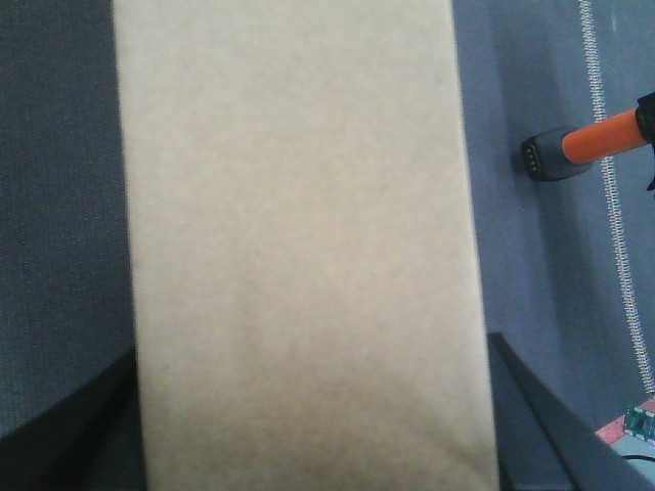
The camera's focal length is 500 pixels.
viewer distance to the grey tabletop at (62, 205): 10 in
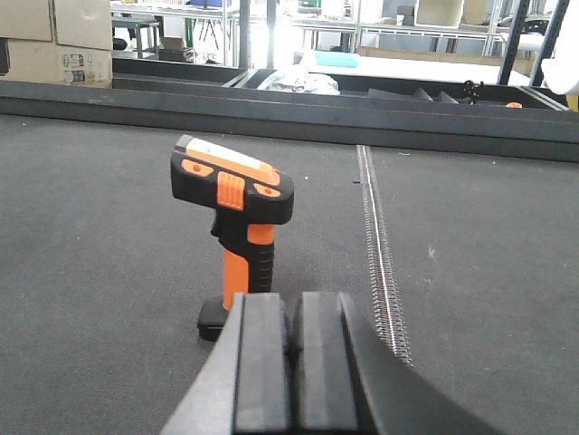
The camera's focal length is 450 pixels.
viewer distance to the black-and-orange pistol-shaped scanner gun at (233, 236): 15 in
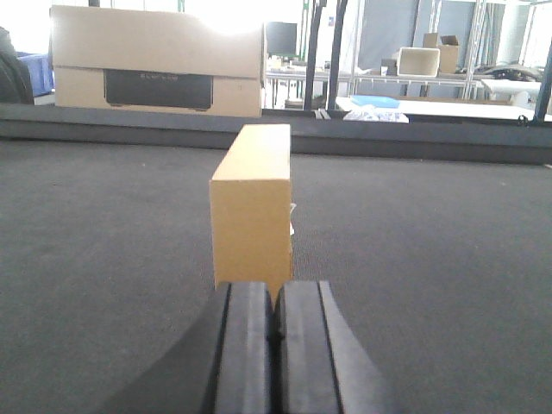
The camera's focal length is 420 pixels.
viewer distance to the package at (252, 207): 12 in
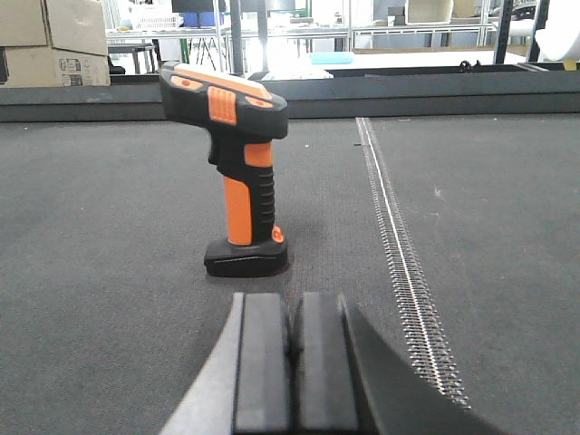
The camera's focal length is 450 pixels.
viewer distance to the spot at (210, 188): 24 in
